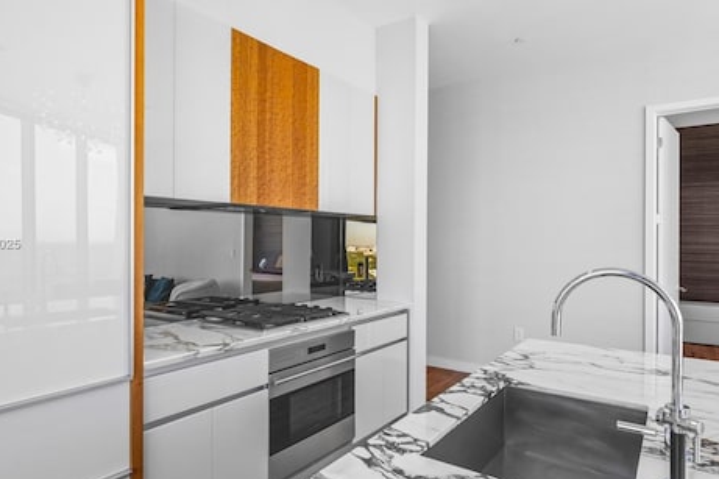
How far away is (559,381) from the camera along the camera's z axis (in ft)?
4.91

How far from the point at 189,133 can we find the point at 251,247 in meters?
0.84

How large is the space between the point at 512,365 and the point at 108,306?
50.4 inches

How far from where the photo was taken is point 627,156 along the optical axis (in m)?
3.96

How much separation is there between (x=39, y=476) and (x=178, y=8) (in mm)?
1754

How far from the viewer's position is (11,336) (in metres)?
1.20

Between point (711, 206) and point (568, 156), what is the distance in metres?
3.13

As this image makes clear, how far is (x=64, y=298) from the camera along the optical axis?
1.32 meters

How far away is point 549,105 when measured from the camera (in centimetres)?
428

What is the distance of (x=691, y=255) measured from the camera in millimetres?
6321

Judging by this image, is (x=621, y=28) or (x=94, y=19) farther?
(x=621, y=28)

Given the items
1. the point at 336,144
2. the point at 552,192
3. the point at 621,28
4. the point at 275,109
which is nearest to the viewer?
the point at 275,109

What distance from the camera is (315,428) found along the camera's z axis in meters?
2.33

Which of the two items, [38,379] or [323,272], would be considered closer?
[38,379]

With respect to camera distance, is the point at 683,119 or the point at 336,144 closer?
the point at 336,144

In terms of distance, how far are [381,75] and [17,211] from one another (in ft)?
8.61

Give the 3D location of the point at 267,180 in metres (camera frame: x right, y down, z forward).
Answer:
(-0.46, -0.30, 2.48)

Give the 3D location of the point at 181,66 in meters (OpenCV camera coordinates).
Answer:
(-0.74, -0.72, 2.03)

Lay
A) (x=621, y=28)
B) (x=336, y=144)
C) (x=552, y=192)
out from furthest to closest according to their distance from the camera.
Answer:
(x=552, y=192)
(x=621, y=28)
(x=336, y=144)

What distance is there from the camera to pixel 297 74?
105 inches

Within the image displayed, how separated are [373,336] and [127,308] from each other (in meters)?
1.54

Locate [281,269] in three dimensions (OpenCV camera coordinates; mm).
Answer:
(-471, 178, 2956)

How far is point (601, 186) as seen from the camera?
4.07 metres
